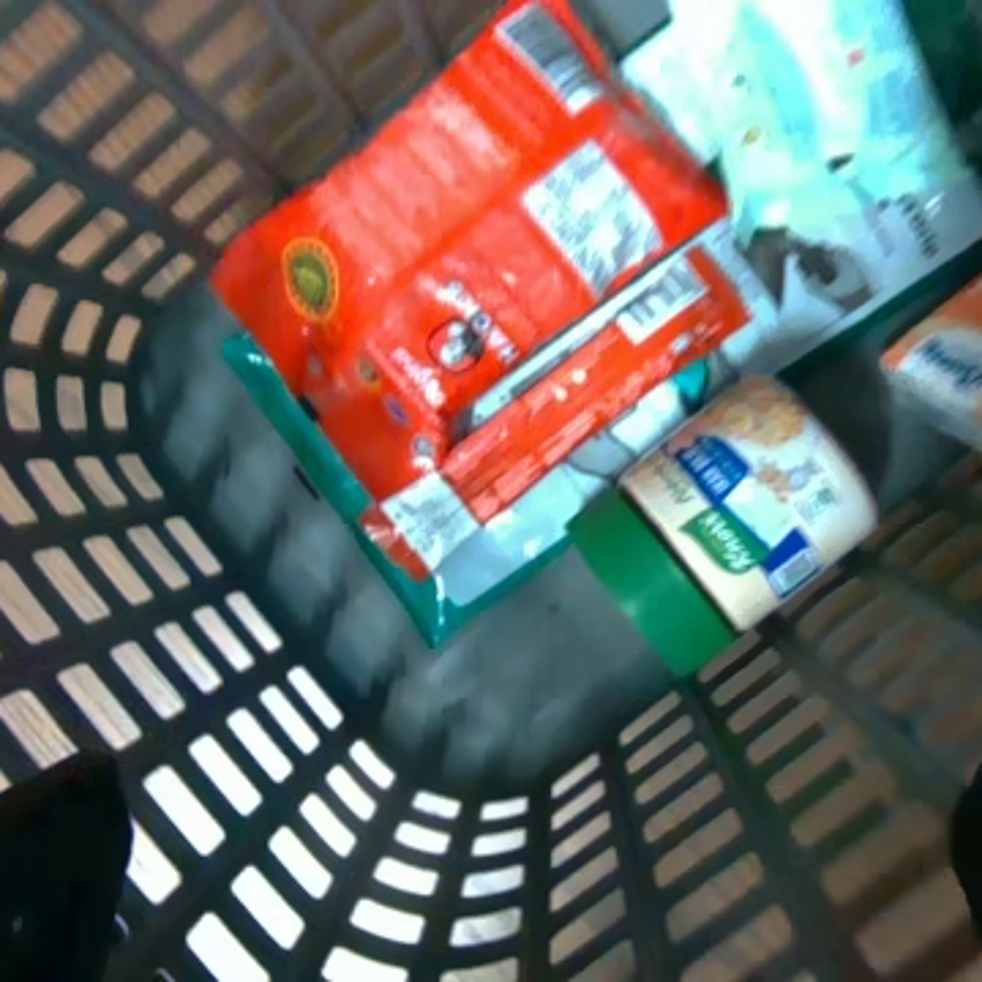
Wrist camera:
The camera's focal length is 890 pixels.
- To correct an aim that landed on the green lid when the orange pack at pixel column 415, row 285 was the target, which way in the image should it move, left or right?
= left
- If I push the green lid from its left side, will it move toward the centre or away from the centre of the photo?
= away from the centre
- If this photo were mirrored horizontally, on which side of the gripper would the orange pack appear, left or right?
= right
